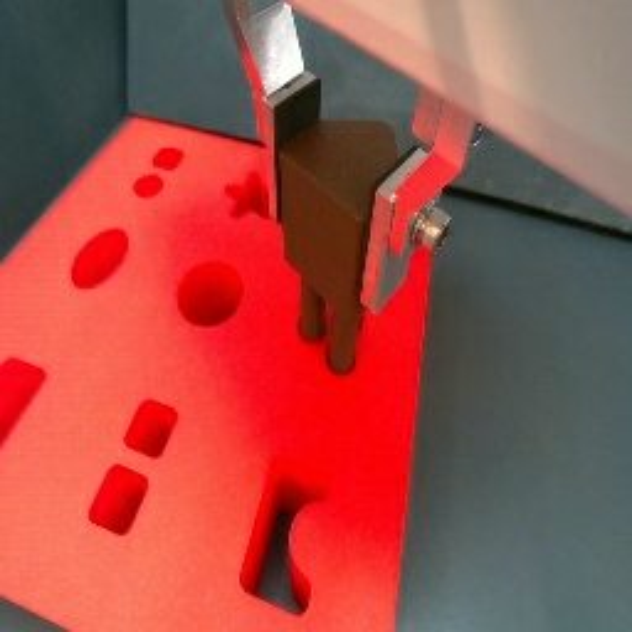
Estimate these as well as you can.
* **distance from camera to the red block at (374, 494):** 15.8 cm
* **which farther the point at (438, 425) vs the point at (371, 127):** the point at (438, 425)
* **est. distance the red block at (374, 494) to the point at (277, 386):** 5.7 cm
* **estimated 3D distance, the point at (171, 403) to the point at (378, 95):** 26.8 cm
